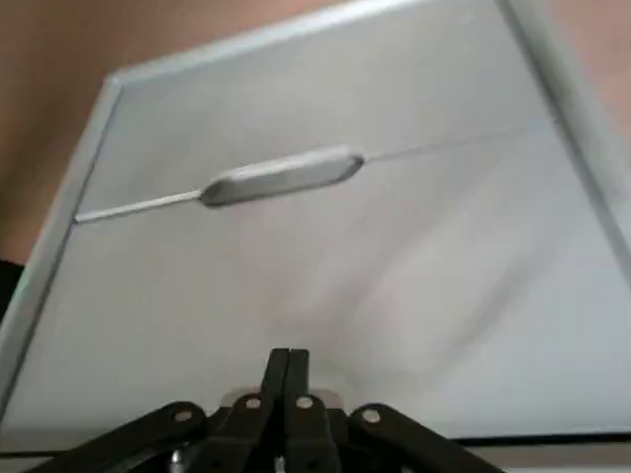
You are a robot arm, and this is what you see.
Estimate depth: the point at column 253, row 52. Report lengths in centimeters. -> about 32.9 cm
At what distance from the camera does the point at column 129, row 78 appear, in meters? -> about 0.360 m
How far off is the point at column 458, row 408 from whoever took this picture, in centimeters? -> about 15.0 cm
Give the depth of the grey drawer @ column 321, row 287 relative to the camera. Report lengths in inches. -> about 7.7 in
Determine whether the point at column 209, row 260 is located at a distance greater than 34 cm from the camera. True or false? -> false
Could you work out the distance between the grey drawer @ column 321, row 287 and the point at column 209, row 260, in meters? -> about 0.071 m
